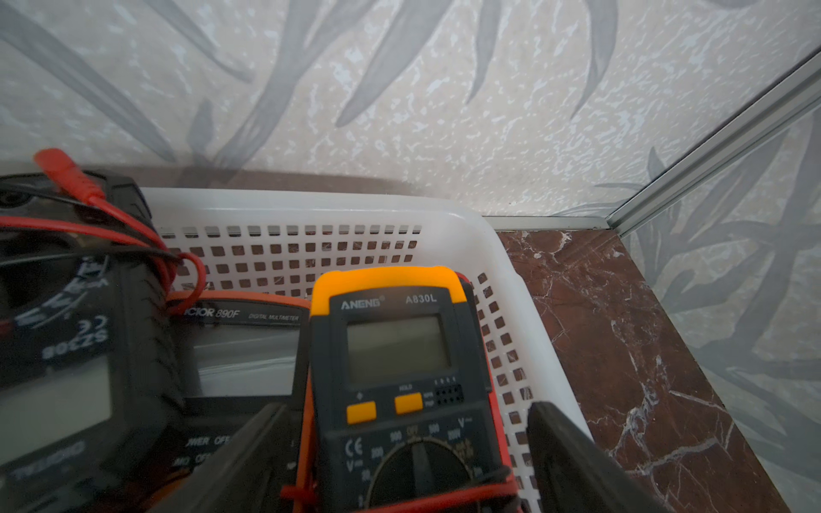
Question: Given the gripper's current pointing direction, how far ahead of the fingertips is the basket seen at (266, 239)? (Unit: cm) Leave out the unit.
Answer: 10.0

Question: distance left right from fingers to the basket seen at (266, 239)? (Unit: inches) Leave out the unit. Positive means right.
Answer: -3.4

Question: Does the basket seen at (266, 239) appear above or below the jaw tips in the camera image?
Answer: above

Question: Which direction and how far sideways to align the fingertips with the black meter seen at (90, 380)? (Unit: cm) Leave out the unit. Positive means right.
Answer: -8.8

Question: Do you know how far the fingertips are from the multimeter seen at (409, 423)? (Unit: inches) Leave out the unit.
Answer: 0.3

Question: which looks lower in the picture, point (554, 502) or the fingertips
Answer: point (554, 502)

